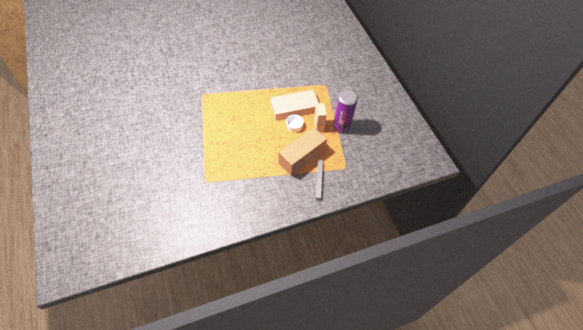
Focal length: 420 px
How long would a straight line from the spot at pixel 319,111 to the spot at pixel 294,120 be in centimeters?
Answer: 10
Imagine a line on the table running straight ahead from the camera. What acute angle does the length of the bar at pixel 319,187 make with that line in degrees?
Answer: 1
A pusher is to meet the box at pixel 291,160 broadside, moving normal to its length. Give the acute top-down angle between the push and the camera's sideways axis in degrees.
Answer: 45
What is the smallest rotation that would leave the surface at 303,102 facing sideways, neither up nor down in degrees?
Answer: 90
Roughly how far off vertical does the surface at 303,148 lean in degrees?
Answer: 90
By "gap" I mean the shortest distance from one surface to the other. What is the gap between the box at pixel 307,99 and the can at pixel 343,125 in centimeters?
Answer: 6
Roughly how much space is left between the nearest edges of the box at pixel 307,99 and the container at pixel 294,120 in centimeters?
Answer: 1
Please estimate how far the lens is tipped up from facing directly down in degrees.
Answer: 33
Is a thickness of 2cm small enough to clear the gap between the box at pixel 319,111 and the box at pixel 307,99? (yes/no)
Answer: yes
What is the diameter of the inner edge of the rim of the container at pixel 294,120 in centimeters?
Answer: 5
